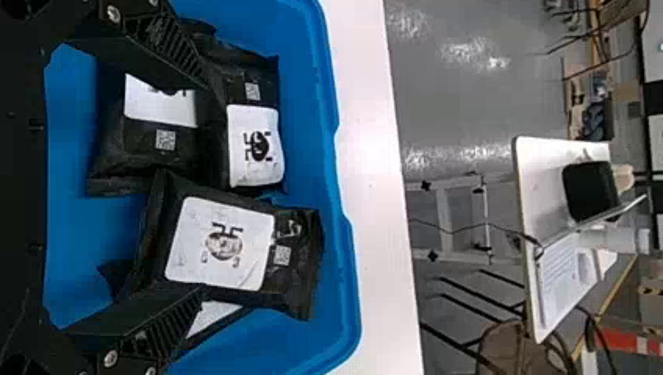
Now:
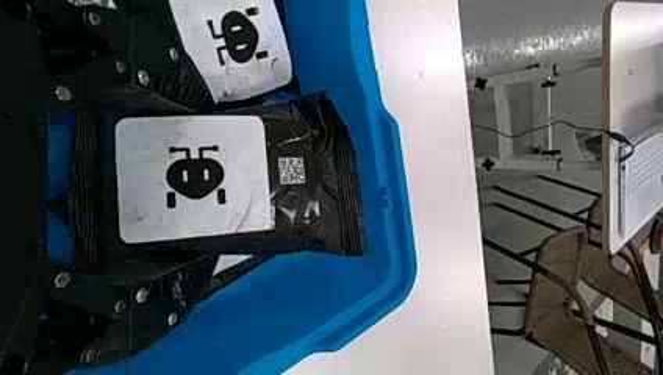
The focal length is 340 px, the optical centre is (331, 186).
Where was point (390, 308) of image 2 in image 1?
[340, 362]
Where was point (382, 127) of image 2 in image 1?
[341, 230]
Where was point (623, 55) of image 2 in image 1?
[528, 175]
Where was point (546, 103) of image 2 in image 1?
[482, 205]
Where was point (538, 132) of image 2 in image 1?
[477, 229]
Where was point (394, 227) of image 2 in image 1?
[346, 299]
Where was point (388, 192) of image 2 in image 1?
[343, 272]
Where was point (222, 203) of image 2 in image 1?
[235, 267]
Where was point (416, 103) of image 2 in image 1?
[367, 207]
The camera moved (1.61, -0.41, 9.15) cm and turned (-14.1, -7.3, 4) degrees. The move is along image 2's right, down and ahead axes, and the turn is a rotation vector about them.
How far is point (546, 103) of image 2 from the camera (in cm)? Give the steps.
Same point in image 1: (482, 205)
Lens distortion: small
Corrected for the turn = (482, 205) rotated by (14.1, 7.3, -4) degrees = (539, 106)
Disparity in x = 539 - 546 = -7 px, too small to triangulate
Depth: about 187.7 cm
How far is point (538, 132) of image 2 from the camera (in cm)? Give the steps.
Same point in image 1: (477, 229)
Lens distortion: small
Corrected for the turn = (477, 229) rotated by (14.1, 7.3, -4) degrees = (532, 132)
Disparity in x = 532 - 538 = -6 px, too small to triangulate
Depth: about 196.1 cm
